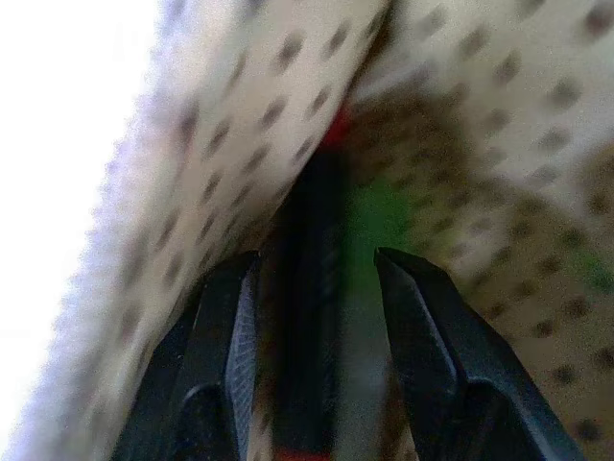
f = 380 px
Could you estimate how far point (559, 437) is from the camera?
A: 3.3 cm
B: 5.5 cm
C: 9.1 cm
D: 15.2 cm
B
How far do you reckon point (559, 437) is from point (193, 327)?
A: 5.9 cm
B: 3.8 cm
A
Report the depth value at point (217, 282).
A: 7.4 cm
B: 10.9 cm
A
